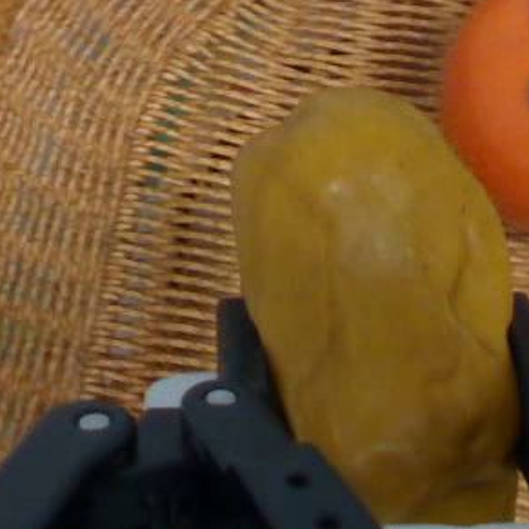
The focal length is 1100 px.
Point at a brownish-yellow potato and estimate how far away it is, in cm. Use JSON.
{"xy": [371, 249], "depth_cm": 16.6}
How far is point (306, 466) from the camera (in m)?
0.121
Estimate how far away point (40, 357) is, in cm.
35.9
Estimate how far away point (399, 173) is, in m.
0.173
